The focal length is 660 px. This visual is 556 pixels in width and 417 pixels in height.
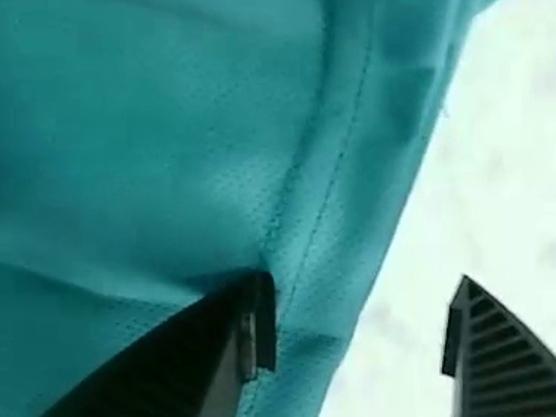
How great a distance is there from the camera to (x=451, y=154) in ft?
0.432

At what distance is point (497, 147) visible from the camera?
5.12 inches

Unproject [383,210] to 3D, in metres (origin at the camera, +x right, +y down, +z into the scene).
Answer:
(0.020, 0.000, 0.124)

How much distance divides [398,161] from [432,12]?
27 mm

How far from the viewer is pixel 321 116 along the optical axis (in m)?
0.119

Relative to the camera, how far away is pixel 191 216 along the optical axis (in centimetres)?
12.8

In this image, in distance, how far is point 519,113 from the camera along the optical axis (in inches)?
4.97

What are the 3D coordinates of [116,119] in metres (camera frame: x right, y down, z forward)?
(-0.029, -0.016, 0.123)

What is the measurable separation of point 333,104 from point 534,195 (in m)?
0.049

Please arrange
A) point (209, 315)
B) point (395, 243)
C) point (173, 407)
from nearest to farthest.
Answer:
1. point (173, 407)
2. point (209, 315)
3. point (395, 243)

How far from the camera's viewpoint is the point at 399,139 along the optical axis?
11.8 cm

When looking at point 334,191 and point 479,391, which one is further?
point 334,191

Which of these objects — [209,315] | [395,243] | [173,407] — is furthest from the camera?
[395,243]

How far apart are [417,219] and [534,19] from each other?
0.149ft

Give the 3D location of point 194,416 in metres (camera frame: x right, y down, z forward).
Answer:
(-0.012, 0.029, 0.094)

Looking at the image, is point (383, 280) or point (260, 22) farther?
point (383, 280)

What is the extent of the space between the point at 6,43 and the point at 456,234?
9.4cm

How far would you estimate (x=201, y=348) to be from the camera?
0.110 m

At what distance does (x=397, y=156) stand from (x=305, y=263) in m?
0.028

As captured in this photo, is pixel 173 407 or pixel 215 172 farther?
pixel 215 172

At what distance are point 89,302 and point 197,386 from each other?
0.047m

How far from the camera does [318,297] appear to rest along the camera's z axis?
0.133 metres

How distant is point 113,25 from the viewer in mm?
116
